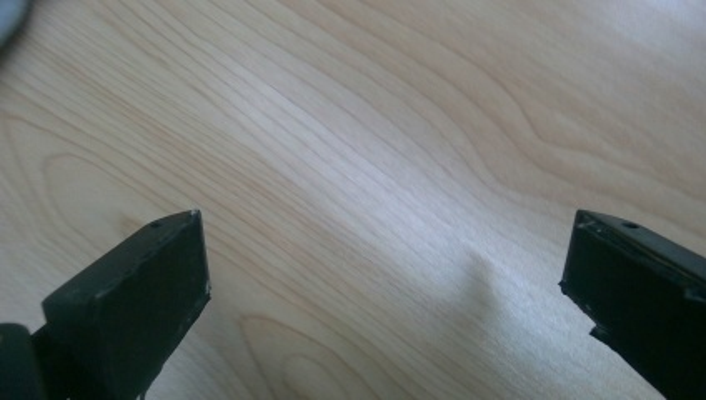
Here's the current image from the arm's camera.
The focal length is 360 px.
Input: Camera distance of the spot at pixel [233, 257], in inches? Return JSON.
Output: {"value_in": 5.0}
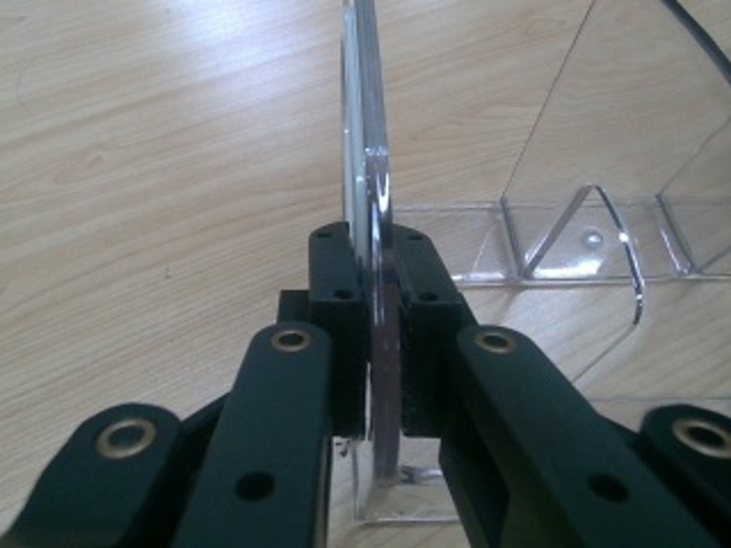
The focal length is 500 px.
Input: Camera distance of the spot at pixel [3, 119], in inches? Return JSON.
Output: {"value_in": 10.9}
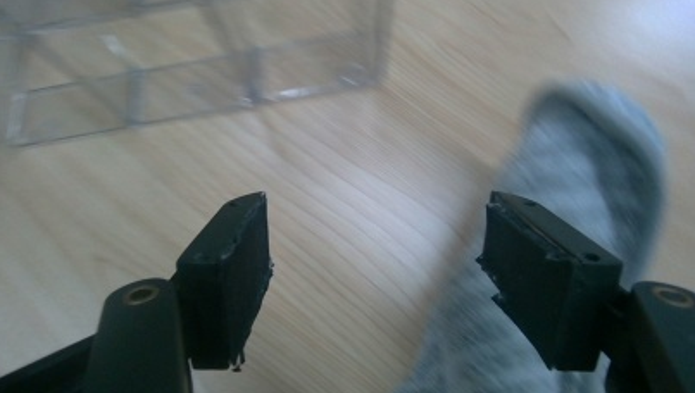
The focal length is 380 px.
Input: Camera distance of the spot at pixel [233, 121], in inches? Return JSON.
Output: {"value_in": 9.1}
